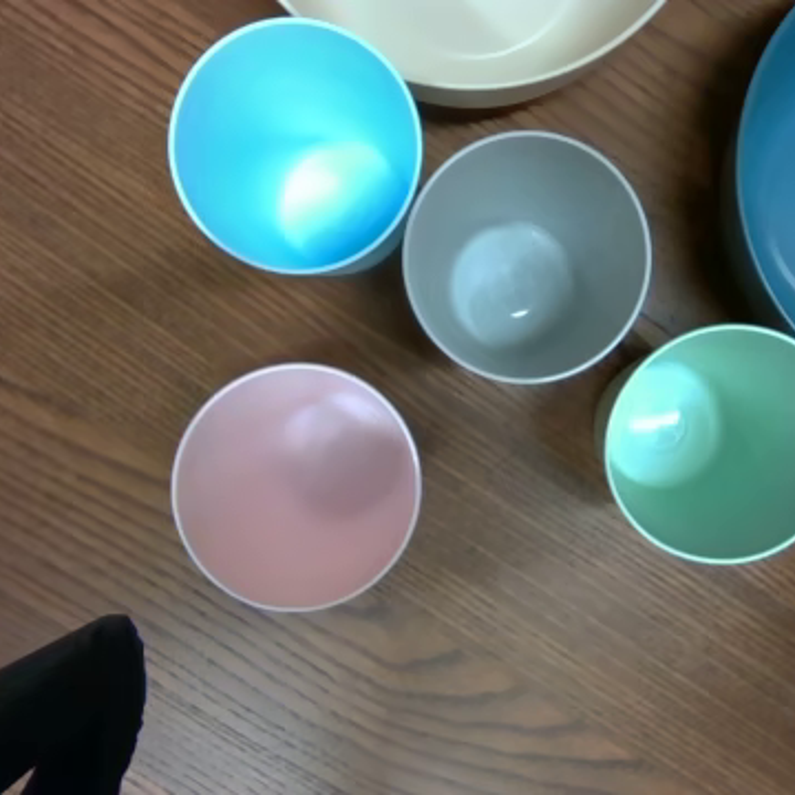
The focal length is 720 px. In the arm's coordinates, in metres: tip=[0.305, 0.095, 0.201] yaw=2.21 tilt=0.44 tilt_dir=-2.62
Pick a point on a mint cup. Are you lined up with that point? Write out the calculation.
Mint cup: at (725, 442)
Spot straight below the gripper: (472, 468)
Offset right in the image ≈ 0.106 m
Offset up in the image ≈ 0.012 m
Image right, in the arm's axes = (cos(yaw), sin(yaw)) = (cos(2.21), sin(2.21)) = (-0.597, 0.803)
Image up, in the arm's axes = (-sin(yaw), cos(yaw)) = (-0.803, -0.597)
Move = offset right × image right + offset up × image up = 0.106 × (-0.597, 0.803) + 0.012 × (-0.803, -0.597) = (-0.073, 0.078) m
Goal = tip + move = (0.305, 0.095) + (-0.073, 0.078) = (0.232, 0.173) m
Length of the move = √((-0.073)² + 0.078²) = 0.107 m
Lined up (within 0.02 m)? 0.107 ≥ 0.02, so no
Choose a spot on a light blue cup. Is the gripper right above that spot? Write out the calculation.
Light blue cup: at (297, 146)
Spot straight below the gripper: (472, 468)
Offset right in the image ≈ -0.071 m
Offset up in the image ≈ 0.131 m
Image right, in the arm's axes = (cos(yaw), sin(yaw)) = (cos(2.21), sin(2.21)) = (-0.597, 0.803)
Image up, in the arm's axes = (-sin(yaw), cos(yaw)) = (-0.803, -0.597)
Move = offset right × image right + offset up × image up = -0.071 × (-0.597, 0.803) + 0.131 × (-0.803, -0.597) = (-0.063, -0.135) m
Goal = tip + move = (0.305, 0.095) + (-0.063, -0.135) = (0.242, -0.040) m
Length of the move = √((-0.063)² + (-0.135)²) = 0.149 m
Lined up (within 0.02 m)? 0.149 ≥ 0.02, so no
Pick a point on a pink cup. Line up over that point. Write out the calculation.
Pink cup: at (297, 486)
Spot straight below the gripper: (472, 468)
Offset right in the image ≈ -0.072 m
Offset up in the image ≈ -0.006 m
Image right, in the arm's axes = (cos(yaw), sin(yaw)) = (cos(2.21), sin(2.21)) = (-0.597, 0.803)
Image up, in the arm's axes = (-sin(yaw), cos(yaw)) = (-0.803, -0.597)
Move = offset right × image right + offset up × image up = -0.072 × (-0.597, 0.803) + (-0.006) × (-0.803, -0.597) = (0.048, -0.054) m
Goal = tip + move = (0.305, 0.095) + (0.048, -0.054) = (0.353, 0.041) m
Length of the move = √(0.048² + (-0.054)²) = 0.072 m
Lined up to begin with (within 0.02 m)? 0.072 ≥ 0.02, so no
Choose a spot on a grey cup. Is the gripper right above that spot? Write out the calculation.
Grey cup: at (524, 252)
Spot straight below the gripper: (472, 468)
Offset right in the image ≈ 0.022 m
Offset up in the image ≈ 0.091 m
Image right, in the arm's axes = (cos(yaw), sin(yaw)) = (cos(2.21), sin(2.21)) = (-0.597, 0.803)
Image up, in the arm's axes = (-sin(yaw), cos(yaw)) = (-0.803, -0.597)
Move = offset right × image right + offset up × image up = 0.022 × (-0.597, 0.803) + 0.091 × (-0.803, -0.597) = (-0.086, -0.037) m
Goal = tip + move = (0.305, 0.095) + (-0.086, -0.037) = (0.219, 0.058) m
Length of the move = √((-0.086)² + (-0.037)²) = 0.094 m
Lined up (within 0.02 m)? 0.094 ≥ 0.02, so no
